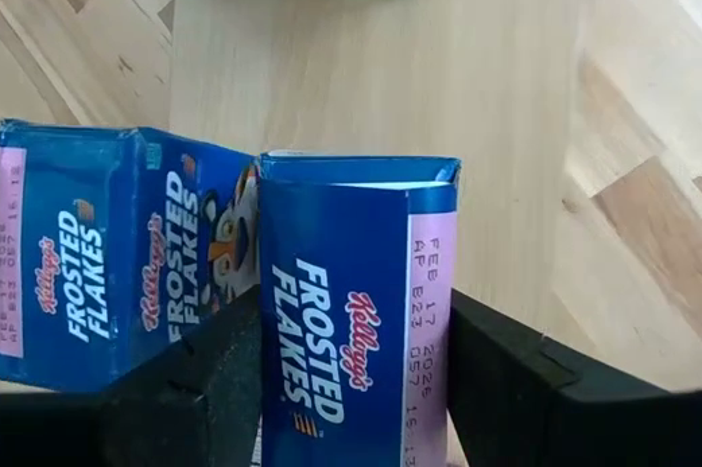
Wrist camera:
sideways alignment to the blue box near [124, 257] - Left: 5.7 cm.
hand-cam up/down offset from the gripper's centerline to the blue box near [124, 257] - Up: 1.0 cm.
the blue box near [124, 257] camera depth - 10.9 cm.
